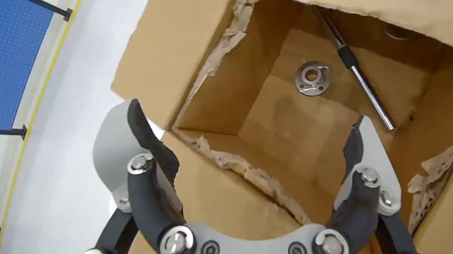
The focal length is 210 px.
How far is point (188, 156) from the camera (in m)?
0.21
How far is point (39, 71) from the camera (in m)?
2.08
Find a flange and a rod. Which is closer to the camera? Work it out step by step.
Flange: at (313, 79), depth ≈ 33.1 cm
Rod: at (365, 83), depth ≈ 28.8 cm
Compare the depths: 28.8 < 33.1
Closer: rod
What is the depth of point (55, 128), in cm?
181.6
